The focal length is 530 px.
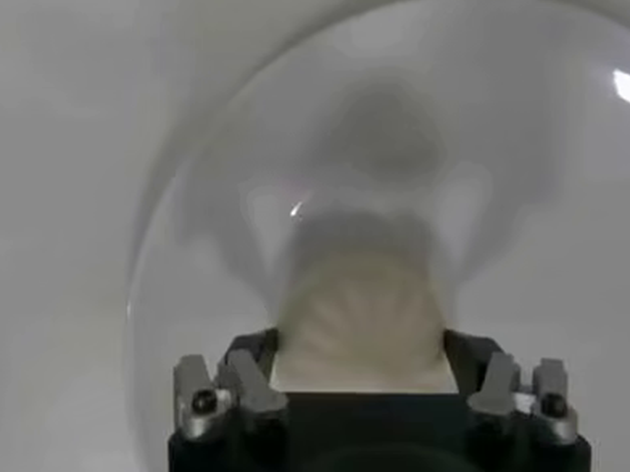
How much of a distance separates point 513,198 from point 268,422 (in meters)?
0.165

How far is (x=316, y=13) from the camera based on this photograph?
0.242m

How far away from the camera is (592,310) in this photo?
0.852 feet

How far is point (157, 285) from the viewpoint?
0.243 meters

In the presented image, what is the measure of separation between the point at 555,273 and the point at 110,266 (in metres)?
0.215

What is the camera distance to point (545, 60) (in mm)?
238

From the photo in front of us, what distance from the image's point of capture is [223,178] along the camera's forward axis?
0.235 m

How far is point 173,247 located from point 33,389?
99 millimetres

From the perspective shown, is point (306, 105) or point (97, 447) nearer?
point (306, 105)

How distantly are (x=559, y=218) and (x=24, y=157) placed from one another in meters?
0.254

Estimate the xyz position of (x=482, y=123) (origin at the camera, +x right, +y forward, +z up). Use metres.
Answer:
(0.079, 0.243, 0.053)

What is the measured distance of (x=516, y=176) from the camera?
248mm

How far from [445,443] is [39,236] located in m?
0.202

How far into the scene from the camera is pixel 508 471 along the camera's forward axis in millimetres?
134

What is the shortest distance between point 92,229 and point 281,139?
0.098 meters

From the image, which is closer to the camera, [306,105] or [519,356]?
[306,105]

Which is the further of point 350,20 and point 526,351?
point 526,351

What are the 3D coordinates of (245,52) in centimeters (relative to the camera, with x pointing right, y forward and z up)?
(-3.2, 24.3, 8.5)

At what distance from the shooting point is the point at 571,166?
0.248 metres

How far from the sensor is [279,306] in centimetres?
25.2

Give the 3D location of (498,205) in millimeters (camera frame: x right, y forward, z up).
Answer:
(89, 250, 15)
